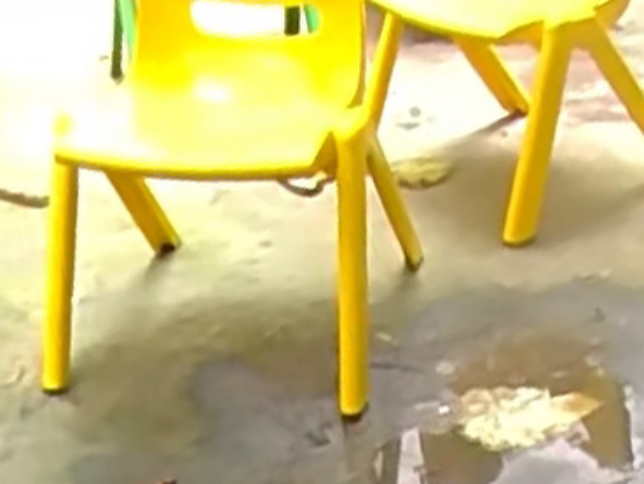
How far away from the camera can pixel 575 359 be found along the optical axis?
4.295 ft

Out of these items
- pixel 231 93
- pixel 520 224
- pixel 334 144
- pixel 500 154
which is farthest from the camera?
pixel 500 154

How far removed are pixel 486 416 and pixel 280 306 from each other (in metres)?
0.334

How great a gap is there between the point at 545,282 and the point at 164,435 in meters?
0.488

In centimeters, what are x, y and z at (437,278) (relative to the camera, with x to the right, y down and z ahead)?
(14.1, 4.5, 152.9)

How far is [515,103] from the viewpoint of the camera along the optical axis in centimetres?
188.6

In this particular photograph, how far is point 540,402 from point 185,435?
1.123 feet

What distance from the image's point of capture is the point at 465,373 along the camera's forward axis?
1.297 m

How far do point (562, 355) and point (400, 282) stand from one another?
232mm

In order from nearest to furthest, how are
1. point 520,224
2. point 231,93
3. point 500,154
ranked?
point 231,93 → point 520,224 → point 500,154

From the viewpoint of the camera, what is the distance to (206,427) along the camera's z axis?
123.6cm

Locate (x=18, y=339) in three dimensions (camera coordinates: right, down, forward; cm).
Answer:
(-32.0, 10.3, 137.2)

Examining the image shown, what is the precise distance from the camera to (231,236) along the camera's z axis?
1.552m

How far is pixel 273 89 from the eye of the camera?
1.315m

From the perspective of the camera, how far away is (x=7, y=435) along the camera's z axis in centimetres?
125.3

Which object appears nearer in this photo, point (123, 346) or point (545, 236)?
point (123, 346)

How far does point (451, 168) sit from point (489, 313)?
0.324 metres

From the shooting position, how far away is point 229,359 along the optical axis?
138.3 cm

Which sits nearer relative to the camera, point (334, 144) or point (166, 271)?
point (334, 144)

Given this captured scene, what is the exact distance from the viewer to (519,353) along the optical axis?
134.2cm

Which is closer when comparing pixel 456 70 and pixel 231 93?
pixel 231 93

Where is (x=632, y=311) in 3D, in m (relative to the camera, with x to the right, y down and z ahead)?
(0.342, 0.078, 1.364)

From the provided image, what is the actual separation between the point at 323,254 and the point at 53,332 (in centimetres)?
34.8
